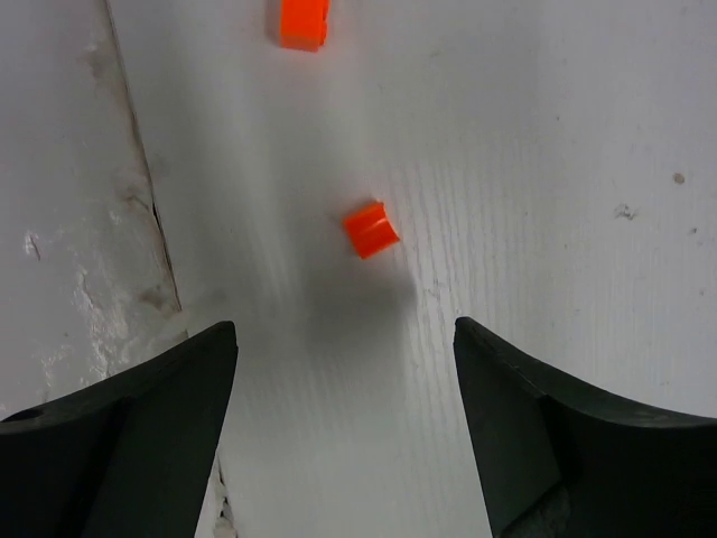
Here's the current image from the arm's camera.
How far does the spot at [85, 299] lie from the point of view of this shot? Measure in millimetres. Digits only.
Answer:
154
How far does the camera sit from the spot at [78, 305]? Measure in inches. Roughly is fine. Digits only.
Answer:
6
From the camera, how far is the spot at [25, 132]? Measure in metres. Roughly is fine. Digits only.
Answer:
0.14
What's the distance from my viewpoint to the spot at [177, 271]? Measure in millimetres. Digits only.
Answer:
159
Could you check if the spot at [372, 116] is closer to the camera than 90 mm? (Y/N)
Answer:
N.
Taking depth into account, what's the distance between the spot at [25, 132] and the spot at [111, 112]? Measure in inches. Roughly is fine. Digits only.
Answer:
1
